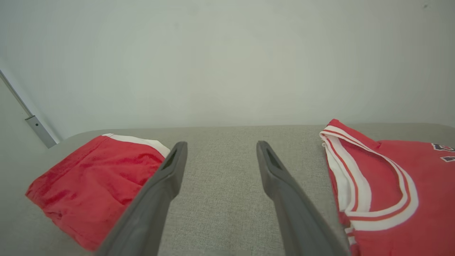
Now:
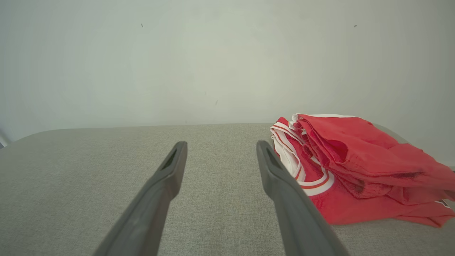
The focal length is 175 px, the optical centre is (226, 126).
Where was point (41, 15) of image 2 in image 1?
[84, 21]
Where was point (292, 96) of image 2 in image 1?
[341, 93]
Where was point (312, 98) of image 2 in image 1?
[367, 96]
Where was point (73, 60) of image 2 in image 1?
[113, 63]
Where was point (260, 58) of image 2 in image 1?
[302, 51]
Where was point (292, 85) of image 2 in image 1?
[341, 80]
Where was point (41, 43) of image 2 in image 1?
[85, 48]
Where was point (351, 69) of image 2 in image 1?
[417, 59]
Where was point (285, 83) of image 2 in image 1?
[333, 78]
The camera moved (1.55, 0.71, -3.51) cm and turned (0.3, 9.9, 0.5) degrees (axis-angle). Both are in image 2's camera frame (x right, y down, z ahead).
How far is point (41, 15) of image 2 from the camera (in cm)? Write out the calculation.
In image 1: (84, 21)
Lens distortion: too large to triangulate
Depth ≈ 46.5 cm
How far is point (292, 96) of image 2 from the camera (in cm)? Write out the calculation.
In image 1: (341, 93)
Lens distortion: small
Without the rotation = (341, 93) rotated by (-0.3, -9.9, -0.5) degrees = (301, 96)
Shift in x = 301 - 292 = 9 px, too small to triangulate
Depth ≈ 52.6 cm
